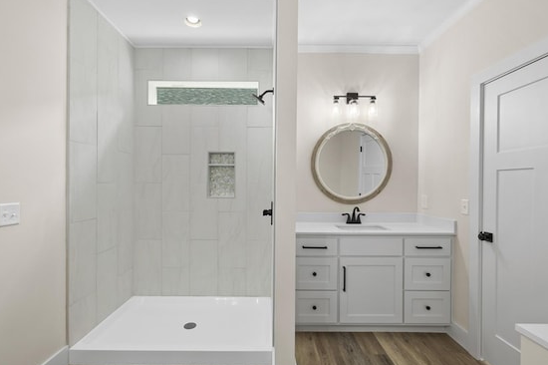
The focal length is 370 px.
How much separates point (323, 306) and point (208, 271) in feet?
3.84

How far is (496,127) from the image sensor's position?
2477mm

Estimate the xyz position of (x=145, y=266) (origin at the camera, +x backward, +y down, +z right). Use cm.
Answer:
(-352, 81, -123)

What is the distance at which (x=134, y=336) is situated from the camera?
2761mm

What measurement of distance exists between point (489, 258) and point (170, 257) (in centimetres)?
266

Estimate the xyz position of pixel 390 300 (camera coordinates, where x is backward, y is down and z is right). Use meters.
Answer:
(-3.02, 0.96, 0.94)

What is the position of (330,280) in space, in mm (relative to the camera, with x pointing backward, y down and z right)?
(-3004, 800, 457)

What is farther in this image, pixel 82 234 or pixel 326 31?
pixel 326 31

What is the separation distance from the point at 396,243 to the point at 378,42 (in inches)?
74.6

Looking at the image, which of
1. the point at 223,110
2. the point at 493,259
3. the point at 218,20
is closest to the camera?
the point at 493,259

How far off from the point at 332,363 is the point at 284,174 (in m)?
1.37

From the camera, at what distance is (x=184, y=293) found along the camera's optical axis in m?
3.53

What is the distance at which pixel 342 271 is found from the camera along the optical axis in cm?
301

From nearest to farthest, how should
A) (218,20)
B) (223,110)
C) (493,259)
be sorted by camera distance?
(493,259)
(218,20)
(223,110)

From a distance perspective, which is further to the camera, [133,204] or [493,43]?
[133,204]

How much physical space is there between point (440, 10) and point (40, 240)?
10.7ft

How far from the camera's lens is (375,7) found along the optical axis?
292 centimetres

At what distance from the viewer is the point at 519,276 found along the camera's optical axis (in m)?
2.24

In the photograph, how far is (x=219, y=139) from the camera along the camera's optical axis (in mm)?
3521

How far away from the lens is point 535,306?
6.94ft

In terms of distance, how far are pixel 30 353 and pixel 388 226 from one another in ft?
9.23

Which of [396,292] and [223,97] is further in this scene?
[223,97]

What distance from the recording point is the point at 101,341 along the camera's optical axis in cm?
255
